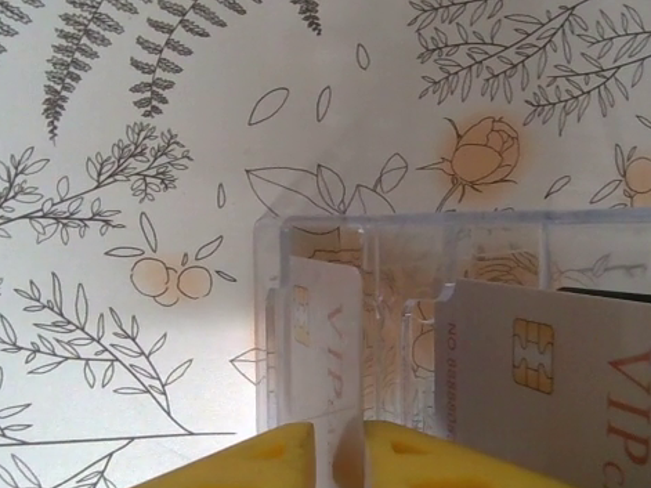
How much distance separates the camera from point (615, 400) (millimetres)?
~74 mm
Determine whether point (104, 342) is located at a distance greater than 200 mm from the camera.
nope
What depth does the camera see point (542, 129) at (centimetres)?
~14.0 cm
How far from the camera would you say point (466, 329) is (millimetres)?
~101 mm
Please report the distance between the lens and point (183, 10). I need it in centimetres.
~12.8 cm
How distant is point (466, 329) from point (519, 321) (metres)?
~0.014 m
